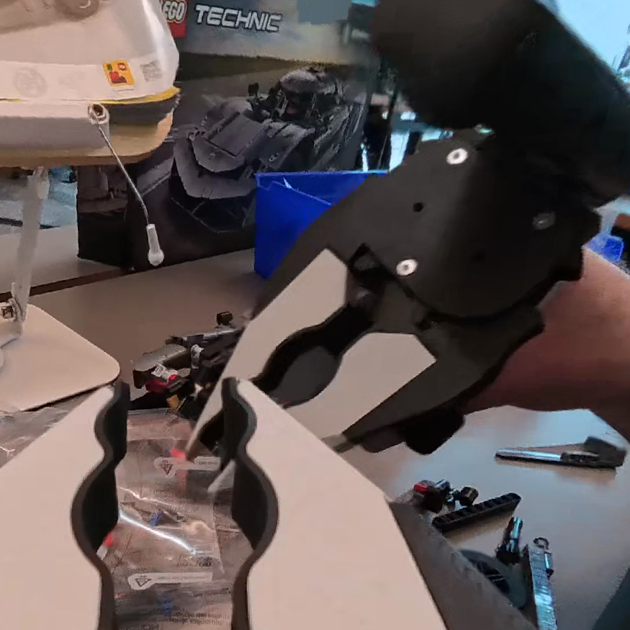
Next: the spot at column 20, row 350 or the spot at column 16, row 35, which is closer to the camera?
The spot at column 16, row 35.
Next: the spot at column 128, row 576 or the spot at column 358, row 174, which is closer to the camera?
The spot at column 128, row 576.
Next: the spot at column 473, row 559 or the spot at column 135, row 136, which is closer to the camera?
The spot at column 473, row 559.
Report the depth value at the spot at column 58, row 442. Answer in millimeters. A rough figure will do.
97 mm.
